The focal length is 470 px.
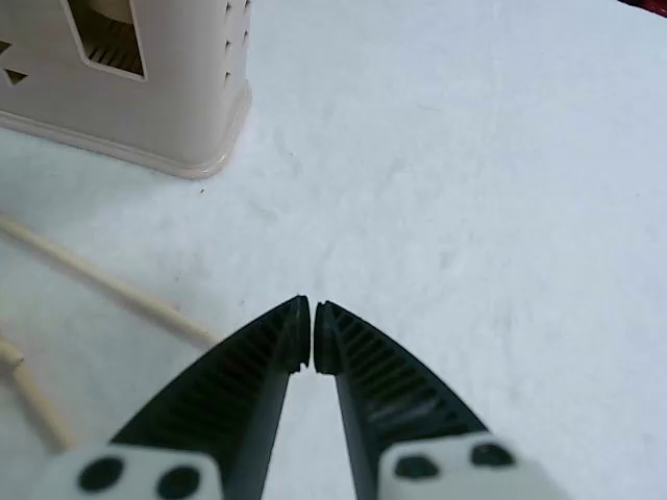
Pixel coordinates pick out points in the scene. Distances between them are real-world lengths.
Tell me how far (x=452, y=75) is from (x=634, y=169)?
13.0 centimetres

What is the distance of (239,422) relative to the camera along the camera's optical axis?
87 millimetres

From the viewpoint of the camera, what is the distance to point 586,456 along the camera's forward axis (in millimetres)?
212

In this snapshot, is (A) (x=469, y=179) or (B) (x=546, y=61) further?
(B) (x=546, y=61)

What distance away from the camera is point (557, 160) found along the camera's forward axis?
0.949 ft

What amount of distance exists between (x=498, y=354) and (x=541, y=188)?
109 mm

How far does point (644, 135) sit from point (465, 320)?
7.96 inches

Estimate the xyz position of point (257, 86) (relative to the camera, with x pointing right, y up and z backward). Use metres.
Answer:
(-0.047, 0.092, -0.265)

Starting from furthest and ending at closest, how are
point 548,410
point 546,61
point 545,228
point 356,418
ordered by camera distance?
point 546,61
point 545,228
point 548,410
point 356,418

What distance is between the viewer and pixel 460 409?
9.0 cm

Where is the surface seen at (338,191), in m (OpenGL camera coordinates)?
(-0.002, 0.031, -0.245)

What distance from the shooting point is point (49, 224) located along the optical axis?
0.21 meters

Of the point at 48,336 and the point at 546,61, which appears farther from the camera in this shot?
the point at 546,61

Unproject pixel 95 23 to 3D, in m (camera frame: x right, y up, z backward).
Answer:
(-0.085, 0.079, -0.163)

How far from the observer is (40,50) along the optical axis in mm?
172

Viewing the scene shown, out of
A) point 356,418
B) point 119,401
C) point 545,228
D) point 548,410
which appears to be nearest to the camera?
point 356,418

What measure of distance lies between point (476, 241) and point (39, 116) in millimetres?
217

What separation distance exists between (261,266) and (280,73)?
0.402 feet

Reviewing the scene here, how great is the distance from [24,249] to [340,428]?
0.15 meters

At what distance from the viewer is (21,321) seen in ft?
0.61

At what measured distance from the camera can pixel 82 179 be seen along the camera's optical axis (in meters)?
0.22

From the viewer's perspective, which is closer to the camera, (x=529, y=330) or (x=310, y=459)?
(x=310, y=459)

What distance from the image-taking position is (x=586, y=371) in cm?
23.1
